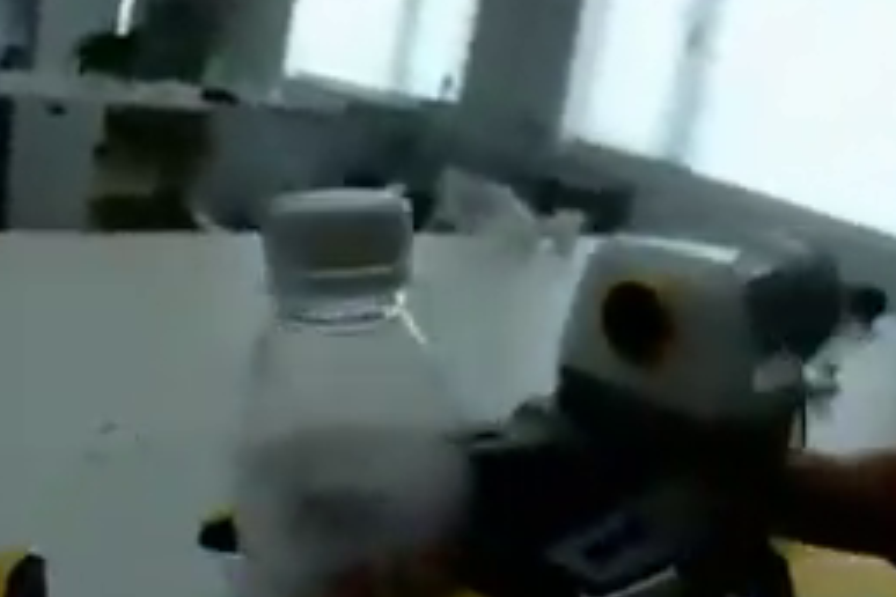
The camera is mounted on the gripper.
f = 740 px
The width across the white cap @ (x=338, y=244) works out to 0.9 inches.
From the viewpoint of this photo, the white cap @ (x=338, y=244) is 6.0 inches away.
From the viewpoint of this photo, the bottle @ (x=352, y=459) is 5.9 inches away.
